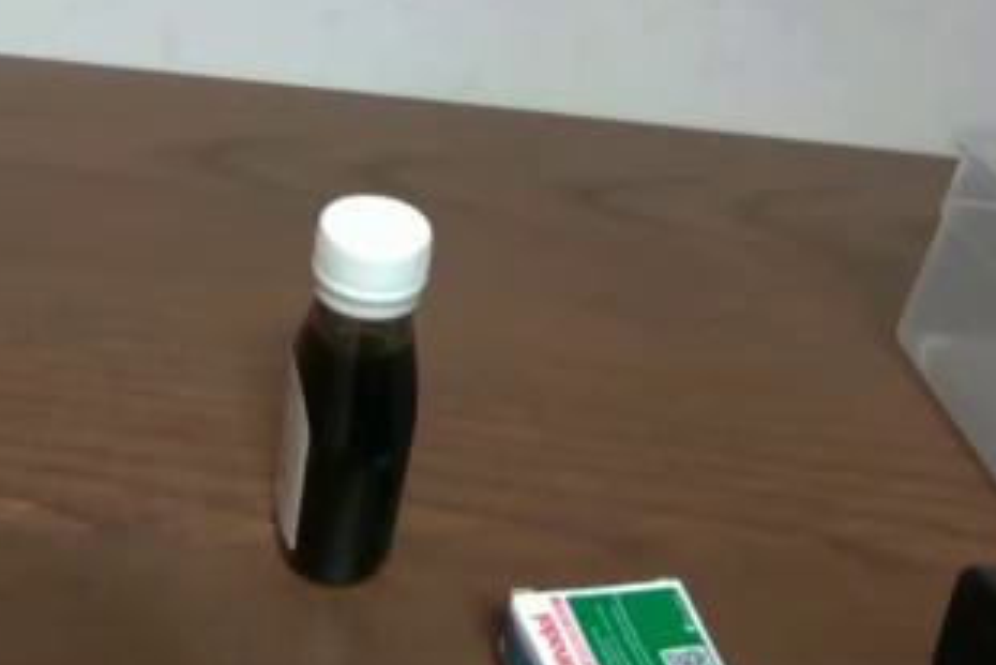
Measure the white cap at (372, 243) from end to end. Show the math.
True size: about 3.1 cm
Edge pixels: (372, 197), (372, 316)
Size in the image = 316 - 197 = 119 px
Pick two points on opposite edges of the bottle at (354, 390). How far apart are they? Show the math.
True size: about 3.4 cm
Edge pixels: (292, 381), (416, 399)
Size in the image = sqrt((416 - 292)^2 + (399 - 381)^2) = 125 px
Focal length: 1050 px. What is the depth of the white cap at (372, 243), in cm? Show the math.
Depth = focal length * true size / size in the image = 1050 * 3.1 / 119 = 27.4 cm
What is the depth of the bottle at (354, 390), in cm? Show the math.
Depth = focal length * true size / size in the image = 1050 * 3.4 / 125 = 28.6 cm
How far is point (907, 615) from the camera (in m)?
0.333
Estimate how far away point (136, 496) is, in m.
0.329
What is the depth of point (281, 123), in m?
0.572
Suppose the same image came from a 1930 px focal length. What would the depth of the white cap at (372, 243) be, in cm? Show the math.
Depth = focal length * true size / size in the image = 1930 * 3.1 / 119 = 50.3 cm
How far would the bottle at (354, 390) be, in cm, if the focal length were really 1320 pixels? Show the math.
Depth = focal length * true size / size in the image = 1320 * 3.4 / 125 = 35.9 cm
